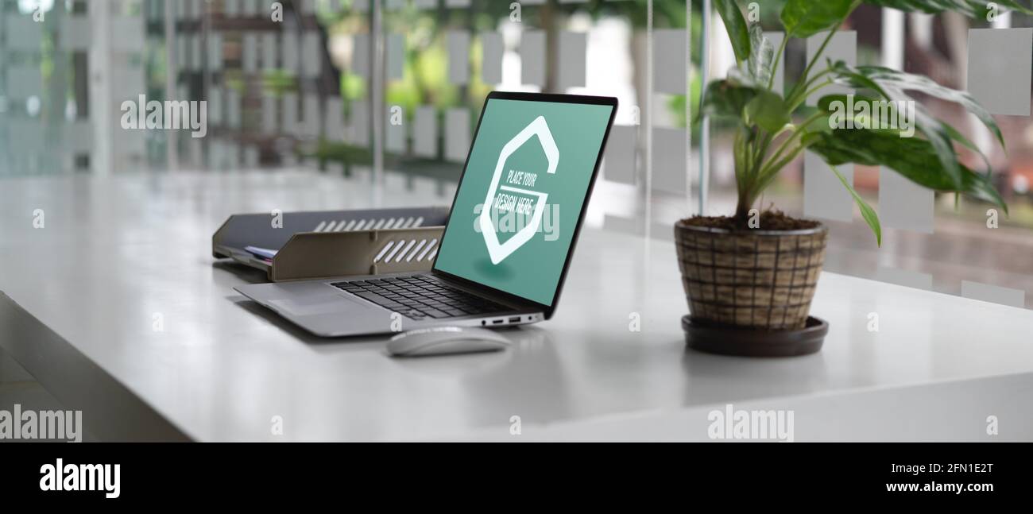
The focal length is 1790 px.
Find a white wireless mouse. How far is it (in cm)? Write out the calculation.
Location: (445, 342)
Opposite edges: (388, 344), (508, 340)
Apparent span = √((508 - 388)² + (344 - 340)²) = 120 px
Actual span ≈ 10.5 cm
Distance = focal length × actual span / apparent span = 1790 × 10.5 / 120 = 156.6 cm
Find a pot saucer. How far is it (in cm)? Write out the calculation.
Location: (755, 338)
Opposite edges: (685, 338), (825, 340)
Apparent span = √((825 - 685)² + (340 - 338)²) = 140 px
Actual span ≈ 12.2 cm
Distance = focal length × actual span / apparent span = 1790 × 12.2 / 140 = 156.0 cm
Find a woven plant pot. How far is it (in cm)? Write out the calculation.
Location: (750, 275)
Opposite edges: (681, 269), (817, 278)
Apparent span = √((817 - 681)² + (278 - 269)²) = 136 px
Actual span ≈ 11.8 cm
Distance = focal length × actual span / apparent span = 1790 × 11.8 / 136 = 155.3 cm
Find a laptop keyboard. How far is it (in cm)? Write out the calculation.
Location: (422, 296)
Opposite edges: (330, 284), (510, 309)
Apparent span = √((510 - 330)² + (309 - 284)²) = 182 px
Actual span ≈ 17.9 cm
Distance = focal length × actual span / apparent span = 1790 × 17.9 / 182 = 176.0 cm
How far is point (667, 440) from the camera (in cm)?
139.5
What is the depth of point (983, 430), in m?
1.513
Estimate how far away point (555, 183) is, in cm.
169.6
